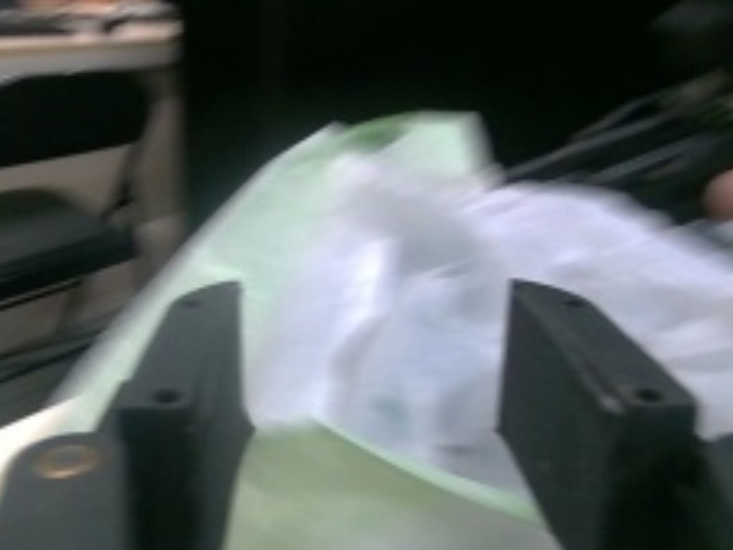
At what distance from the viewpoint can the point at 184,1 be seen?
142.0 centimetres

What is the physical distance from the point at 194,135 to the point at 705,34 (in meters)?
1.363

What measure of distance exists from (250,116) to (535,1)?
657 mm

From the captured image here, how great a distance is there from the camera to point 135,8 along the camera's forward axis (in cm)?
205.4

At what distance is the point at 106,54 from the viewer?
1.606 m

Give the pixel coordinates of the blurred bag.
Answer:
(397, 443)

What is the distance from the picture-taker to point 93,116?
1272 millimetres

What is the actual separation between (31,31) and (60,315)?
0.718 m

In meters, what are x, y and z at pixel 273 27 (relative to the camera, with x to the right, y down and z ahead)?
(-0.213, -0.553, 1.588)

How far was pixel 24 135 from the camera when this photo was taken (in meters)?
1.173

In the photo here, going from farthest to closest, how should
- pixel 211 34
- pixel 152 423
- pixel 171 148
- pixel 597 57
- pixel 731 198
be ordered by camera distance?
pixel 171 148 > pixel 211 34 > pixel 597 57 > pixel 731 198 > pixel 152 423

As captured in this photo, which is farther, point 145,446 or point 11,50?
point 11,50

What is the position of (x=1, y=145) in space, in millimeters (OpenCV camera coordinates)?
(-616, -218, 1146)

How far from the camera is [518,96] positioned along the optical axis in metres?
1.429

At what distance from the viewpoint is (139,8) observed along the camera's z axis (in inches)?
81.28

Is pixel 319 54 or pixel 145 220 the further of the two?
pixel 145 220

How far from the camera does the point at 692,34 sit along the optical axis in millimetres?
310

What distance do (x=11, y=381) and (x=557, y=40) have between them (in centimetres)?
138.1
